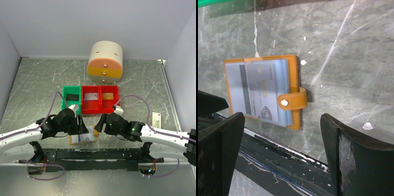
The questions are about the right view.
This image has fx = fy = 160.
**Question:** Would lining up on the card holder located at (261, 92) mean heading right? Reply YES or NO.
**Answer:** NO

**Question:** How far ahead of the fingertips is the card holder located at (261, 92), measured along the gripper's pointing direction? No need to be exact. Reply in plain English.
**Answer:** The card holder located at (261, 92): 8 cm.

